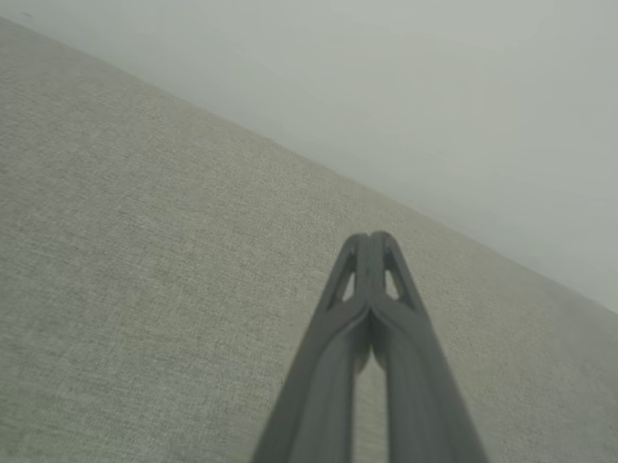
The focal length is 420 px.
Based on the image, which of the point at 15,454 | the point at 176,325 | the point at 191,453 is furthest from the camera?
the point at 176,325

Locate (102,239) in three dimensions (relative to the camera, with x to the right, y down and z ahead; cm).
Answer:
(-10.7, 0.4, 24.3)

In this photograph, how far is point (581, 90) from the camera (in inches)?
20.47

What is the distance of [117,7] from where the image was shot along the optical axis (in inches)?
21.14

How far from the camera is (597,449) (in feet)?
0.896

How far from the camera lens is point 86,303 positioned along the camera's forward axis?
0.213m

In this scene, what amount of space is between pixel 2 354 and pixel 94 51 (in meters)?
0.501

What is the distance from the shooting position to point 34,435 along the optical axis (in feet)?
0.554

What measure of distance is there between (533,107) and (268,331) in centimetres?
51.2

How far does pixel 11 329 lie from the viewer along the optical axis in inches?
7.60

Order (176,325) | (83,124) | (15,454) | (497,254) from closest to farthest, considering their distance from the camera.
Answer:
(15,454)
(176,325)
(83,124)
(497,254)

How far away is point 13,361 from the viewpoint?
0.603ft

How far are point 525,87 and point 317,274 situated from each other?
44.3 cm

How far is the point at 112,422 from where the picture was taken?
181mm

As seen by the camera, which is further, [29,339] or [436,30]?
[436,30]

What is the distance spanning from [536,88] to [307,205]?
0.401 m

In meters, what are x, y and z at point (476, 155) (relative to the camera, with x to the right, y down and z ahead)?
(0.254, -0.117, 0.596)

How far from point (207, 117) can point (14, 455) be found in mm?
309

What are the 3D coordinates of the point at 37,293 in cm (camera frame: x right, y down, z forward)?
(-11.9, 2.7, 20.8)

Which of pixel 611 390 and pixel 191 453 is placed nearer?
pixel 191 453

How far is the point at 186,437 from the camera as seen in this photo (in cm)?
18.6

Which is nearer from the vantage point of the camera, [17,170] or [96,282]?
[96,282]

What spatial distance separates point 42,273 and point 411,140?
489 mm
